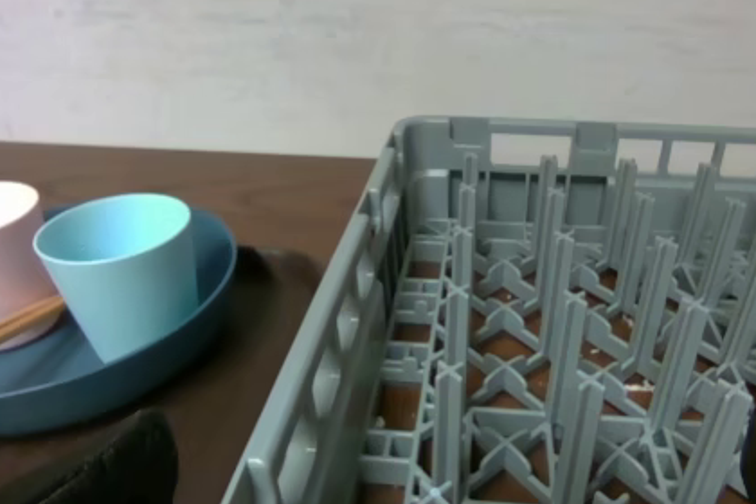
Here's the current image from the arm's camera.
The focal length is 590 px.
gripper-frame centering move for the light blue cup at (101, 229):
20 cm to the left; 6 cm down
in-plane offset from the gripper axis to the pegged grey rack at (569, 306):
5 cm to the right; 6 cm down
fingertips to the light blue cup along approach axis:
23 cm
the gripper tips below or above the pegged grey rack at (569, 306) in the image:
below
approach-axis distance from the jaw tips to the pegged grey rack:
16 cm
